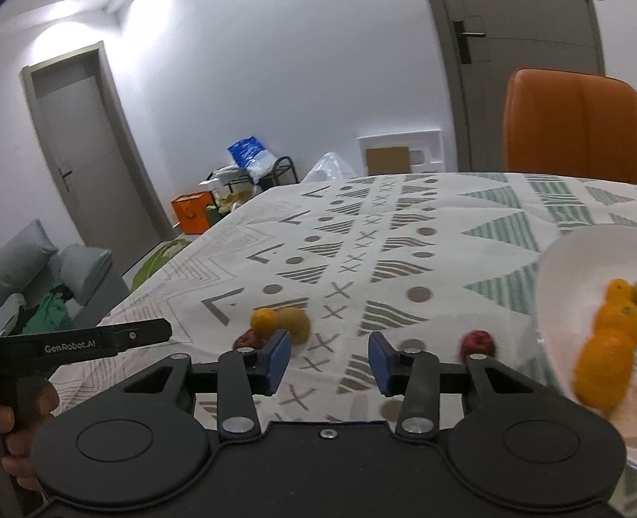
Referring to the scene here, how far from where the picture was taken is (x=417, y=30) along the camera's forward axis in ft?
3.734

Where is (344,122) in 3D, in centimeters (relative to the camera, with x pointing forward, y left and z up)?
(161.3, -14.2, 77.3)

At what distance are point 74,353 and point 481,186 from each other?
441 mm

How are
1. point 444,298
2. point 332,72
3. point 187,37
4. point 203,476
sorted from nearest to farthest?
point 203,476
point 444,298
point 332,72
point 187,37

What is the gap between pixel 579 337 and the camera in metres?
0.136

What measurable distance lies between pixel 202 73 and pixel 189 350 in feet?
7.069

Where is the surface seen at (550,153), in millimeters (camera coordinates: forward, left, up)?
(459, -465, 217)

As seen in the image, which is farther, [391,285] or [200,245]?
[200,245]

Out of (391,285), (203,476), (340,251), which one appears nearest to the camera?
(203,476)

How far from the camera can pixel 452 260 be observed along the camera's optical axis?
0.241 meters

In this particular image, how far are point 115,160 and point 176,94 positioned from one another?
2.746 ft

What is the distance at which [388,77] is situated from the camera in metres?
1.357

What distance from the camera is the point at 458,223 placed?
0.948 feet

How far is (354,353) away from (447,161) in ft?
5.114

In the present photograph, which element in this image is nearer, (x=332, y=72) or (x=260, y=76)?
(x=332, y=72)

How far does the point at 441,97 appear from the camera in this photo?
1.303m

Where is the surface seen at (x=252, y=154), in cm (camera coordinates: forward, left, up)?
(183.8, 41.9, 66.4)

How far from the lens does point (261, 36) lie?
57.21 inches

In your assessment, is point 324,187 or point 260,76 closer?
point 324,187

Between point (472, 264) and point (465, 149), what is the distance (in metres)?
1.451

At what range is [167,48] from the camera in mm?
1698

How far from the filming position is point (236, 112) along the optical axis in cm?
184.2

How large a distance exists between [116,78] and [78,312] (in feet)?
6.631
